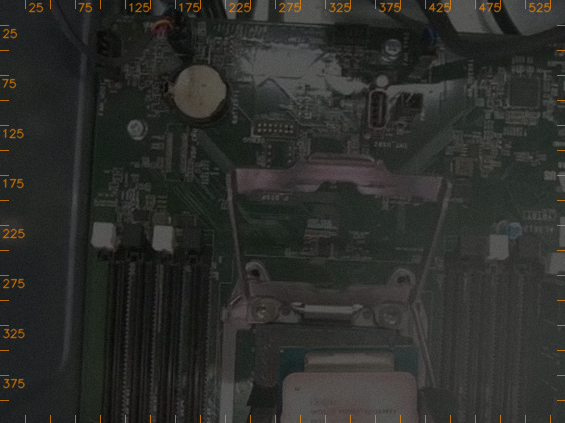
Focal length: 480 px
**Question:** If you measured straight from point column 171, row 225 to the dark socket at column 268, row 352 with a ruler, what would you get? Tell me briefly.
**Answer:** Somewhere around 2.4 inches.

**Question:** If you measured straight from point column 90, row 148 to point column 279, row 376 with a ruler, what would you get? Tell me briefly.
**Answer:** roughly 4.3 inches

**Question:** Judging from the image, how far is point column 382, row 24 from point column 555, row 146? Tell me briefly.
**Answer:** The distance is about 3.3 inches.

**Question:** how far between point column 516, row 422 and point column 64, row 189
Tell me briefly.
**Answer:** Estimated: 7.3 inches.

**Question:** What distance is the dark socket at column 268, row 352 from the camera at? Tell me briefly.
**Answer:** Approximately 6.4 inches.

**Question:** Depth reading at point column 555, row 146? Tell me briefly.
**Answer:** It's about 6.9 inches away.

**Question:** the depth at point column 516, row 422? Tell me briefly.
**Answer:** It's roughly 6.6 inches from the lens.

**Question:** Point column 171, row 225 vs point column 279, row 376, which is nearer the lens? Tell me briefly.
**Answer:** Going with point column 279, row 376.

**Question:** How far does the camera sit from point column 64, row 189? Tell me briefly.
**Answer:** The depth is 6.8 inches.

